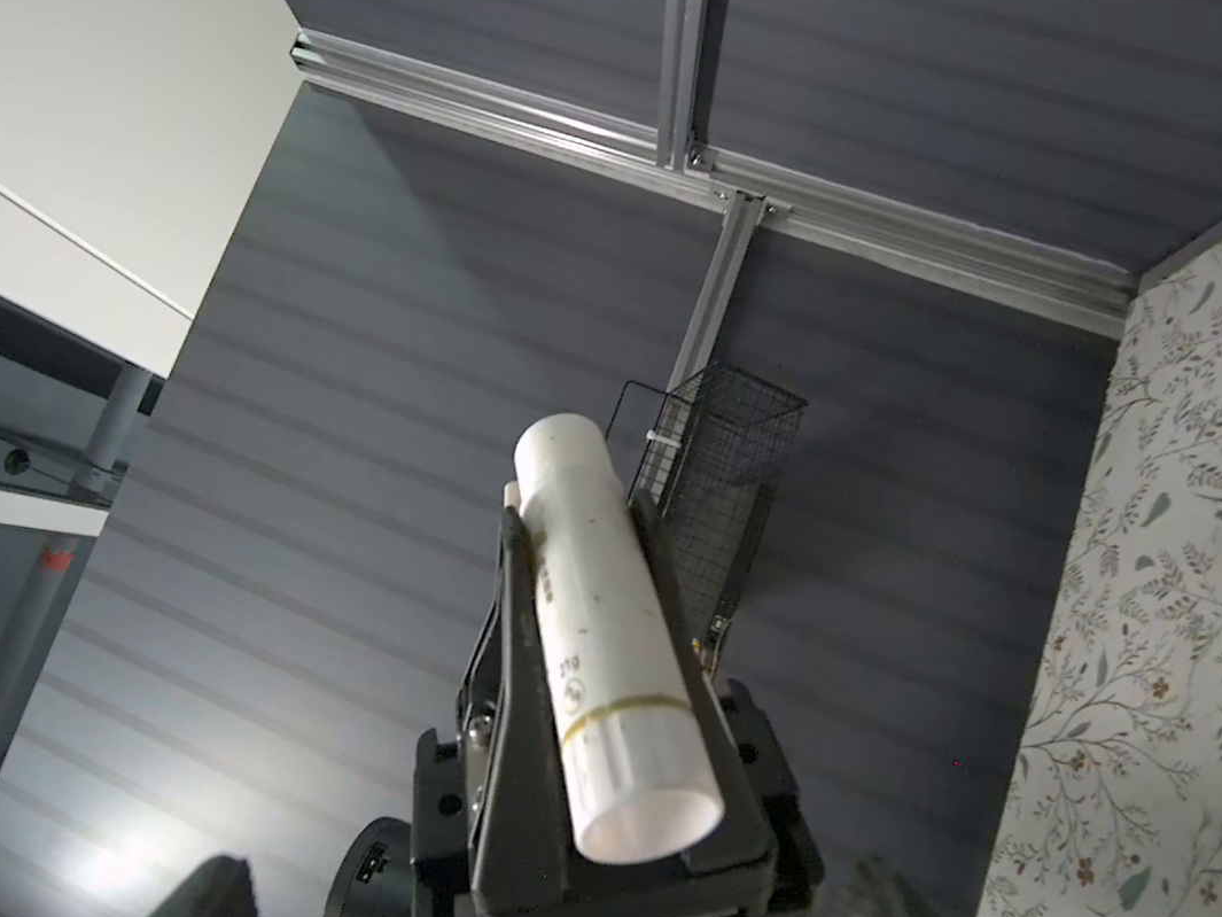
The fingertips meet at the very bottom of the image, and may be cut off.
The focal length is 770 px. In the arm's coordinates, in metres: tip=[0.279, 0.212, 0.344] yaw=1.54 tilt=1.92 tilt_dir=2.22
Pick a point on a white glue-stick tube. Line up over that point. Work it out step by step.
White glue-stick tube: at (633, 751)
Where the gripper would land: right of the picture
Offset right in the picture ≈ 0.023 m (measured in the arm's xy plane; from this camera angle, the point appears left of the landing spot)
Offset up in the picture ≈ 0.023 m
Picture right, in the arm's axes = (cos(yaw), sin(yaw)) = (cos(1.54), sin(1.54)) = (0.031, 1.000)
Picture up, in the arm's axes = (-sin(yaw), cos(yaw)) = (-1.000, 0.031)
Move = offset right × picture right + offset up × picture up = 0.023 × (0.031, 1.000) + 0.023 × (-1.000, 0.031) = (-0.022, 0.024) m
Target = tip + move = (0.279, 0.212) + (-0.022, 0.024) = (0.257, 0.236) m
Length of the move = √((-0.022)² + 0.024²) = 0.033 m
Lined up before moving (within 0.02 m)? 0.033 ≥ 0.02, so no
